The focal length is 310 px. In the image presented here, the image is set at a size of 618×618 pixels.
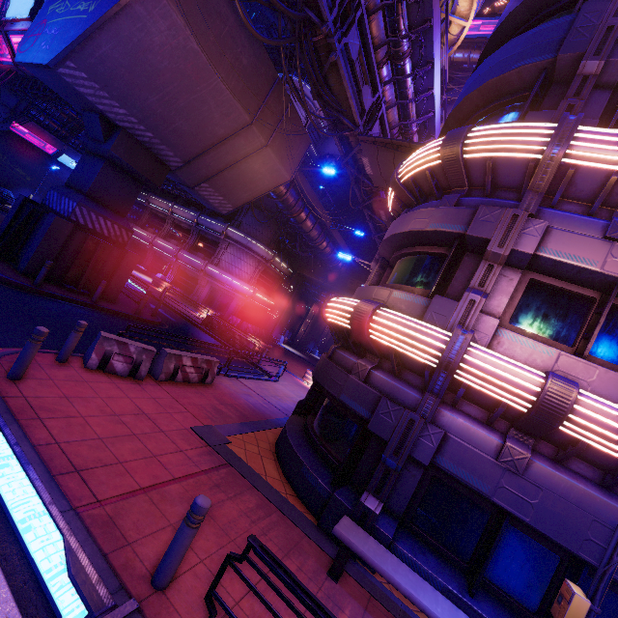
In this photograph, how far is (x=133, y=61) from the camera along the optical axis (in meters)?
11.5

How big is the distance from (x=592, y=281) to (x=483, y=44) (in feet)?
157

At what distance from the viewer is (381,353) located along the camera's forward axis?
727 cm

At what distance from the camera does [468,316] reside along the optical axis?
6.26 metres

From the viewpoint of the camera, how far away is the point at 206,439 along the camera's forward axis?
289 inches

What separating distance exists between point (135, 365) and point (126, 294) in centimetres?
1251

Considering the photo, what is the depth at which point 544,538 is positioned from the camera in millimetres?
5559

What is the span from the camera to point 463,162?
724 cm

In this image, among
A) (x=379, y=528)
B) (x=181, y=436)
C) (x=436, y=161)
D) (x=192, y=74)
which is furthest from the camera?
(x=192, y=74)

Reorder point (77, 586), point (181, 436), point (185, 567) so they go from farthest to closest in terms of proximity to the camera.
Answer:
point (181, 436), point (185, 567), point (77, 586)

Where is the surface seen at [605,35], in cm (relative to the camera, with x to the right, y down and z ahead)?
(642, -592, 668)

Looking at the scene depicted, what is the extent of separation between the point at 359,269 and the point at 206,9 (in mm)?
27190

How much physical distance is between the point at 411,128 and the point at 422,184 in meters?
13.8

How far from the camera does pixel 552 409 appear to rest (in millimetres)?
4844

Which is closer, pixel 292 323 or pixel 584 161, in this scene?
pixel 584 161

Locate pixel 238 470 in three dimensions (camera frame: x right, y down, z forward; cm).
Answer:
(-156, 356, 680)

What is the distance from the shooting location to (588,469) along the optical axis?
529 cm

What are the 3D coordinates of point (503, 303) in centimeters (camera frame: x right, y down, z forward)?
(421, -11, 668)

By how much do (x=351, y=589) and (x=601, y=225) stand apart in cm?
809

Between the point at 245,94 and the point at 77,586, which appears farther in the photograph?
the point at 245,94

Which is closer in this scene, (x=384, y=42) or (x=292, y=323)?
(x=384, y=42)

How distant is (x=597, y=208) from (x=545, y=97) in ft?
11.6

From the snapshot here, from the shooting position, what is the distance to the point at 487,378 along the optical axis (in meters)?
5.38
